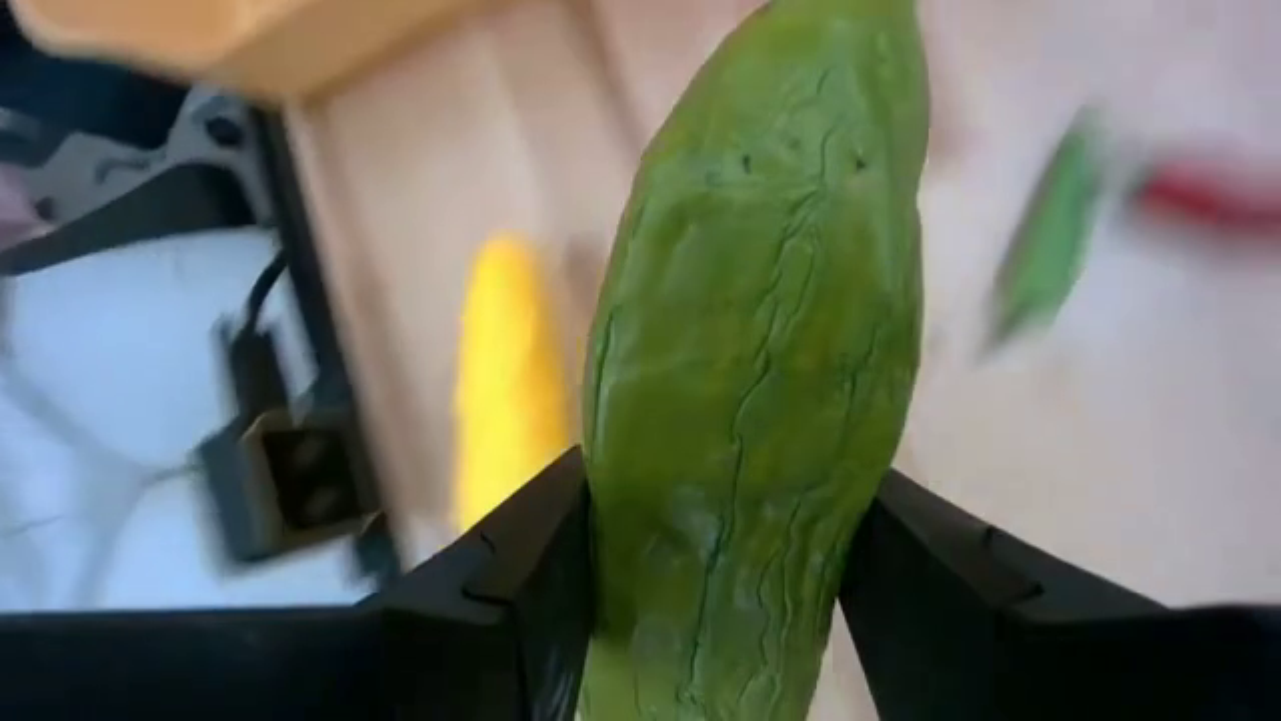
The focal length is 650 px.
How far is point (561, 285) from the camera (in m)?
0.229
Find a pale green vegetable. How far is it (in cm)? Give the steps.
Pixel: (751, 361)
Edges: (590, 355), (918, 365)
Size in the image = √((918 − 590)² + (365 − 355)²) = 328 px
True size ≈ 3.9 cm
Depth = focal length × true size / size in the image = 650 × 3.9 / 328 = 7.7 cm
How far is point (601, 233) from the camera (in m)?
0.225
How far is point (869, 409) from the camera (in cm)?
7.6
